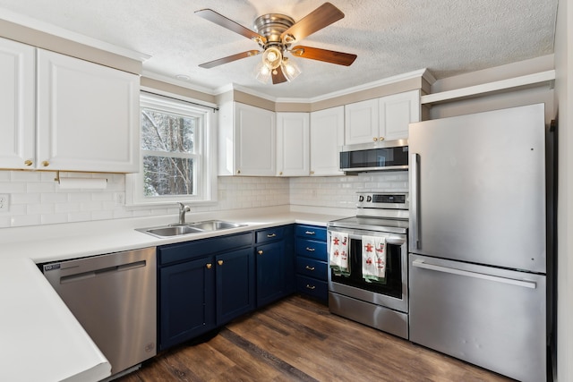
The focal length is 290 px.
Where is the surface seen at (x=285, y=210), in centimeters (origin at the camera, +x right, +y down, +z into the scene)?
(-2, 27, 407)

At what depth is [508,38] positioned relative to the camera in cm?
211

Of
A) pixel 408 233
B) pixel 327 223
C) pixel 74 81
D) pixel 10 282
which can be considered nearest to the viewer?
pixel 10 282

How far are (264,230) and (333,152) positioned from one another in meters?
1.19

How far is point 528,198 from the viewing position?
186 centimetres

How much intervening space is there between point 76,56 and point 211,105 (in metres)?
1.33

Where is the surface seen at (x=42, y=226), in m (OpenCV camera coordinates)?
(-1.78, 0.26, 2.13)

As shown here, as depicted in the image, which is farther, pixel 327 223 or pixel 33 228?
pixel 327 223

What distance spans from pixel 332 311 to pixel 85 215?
2339mm

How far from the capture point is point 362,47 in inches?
88.4

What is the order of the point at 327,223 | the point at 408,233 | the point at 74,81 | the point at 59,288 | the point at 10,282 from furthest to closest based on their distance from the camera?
the point at 327,223 → the point at 408,233 → the point at 74,81 → the point at 59,288 → the point at 10,282

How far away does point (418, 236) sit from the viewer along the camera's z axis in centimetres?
230

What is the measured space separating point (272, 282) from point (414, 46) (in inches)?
96.3

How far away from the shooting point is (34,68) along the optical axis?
73.6 inches

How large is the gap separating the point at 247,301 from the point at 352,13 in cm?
245

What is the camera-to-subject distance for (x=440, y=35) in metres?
2.05

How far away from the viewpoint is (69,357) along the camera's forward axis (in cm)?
63

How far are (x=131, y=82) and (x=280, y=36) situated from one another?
1319 mm

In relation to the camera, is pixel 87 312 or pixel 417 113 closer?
pixel 87 312

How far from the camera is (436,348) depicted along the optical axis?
2.22 metres

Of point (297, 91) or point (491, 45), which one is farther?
point (297, 91)

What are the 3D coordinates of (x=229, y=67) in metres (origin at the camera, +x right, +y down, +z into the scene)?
(-0.51, -1.10, 2.61)

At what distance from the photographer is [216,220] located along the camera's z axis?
3.12 m
